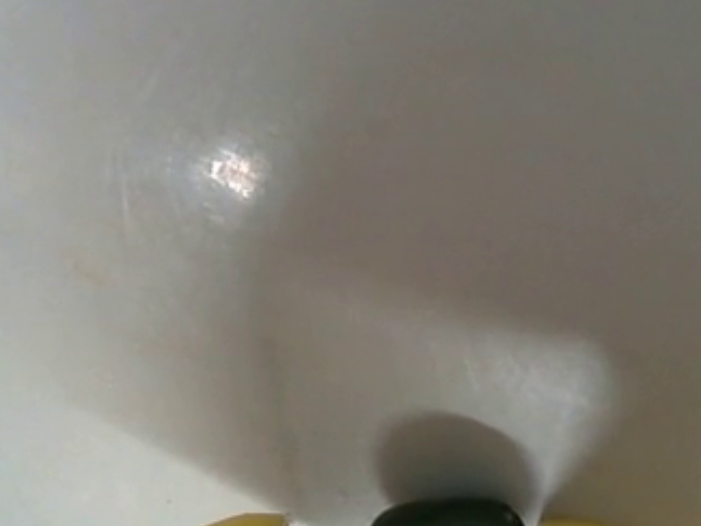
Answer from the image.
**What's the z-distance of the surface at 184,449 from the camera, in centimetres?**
I'd say 9.9 centimetres.

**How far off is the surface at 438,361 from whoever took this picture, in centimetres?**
8.2 centimetres or so.

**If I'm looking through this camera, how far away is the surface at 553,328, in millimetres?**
It's about 76 millimetres away.

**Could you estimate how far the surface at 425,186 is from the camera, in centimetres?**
7.2 centimetres.

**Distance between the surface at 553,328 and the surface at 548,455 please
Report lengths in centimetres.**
Just about 1.6 centimetres.

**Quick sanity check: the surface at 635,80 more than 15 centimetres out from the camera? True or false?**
false

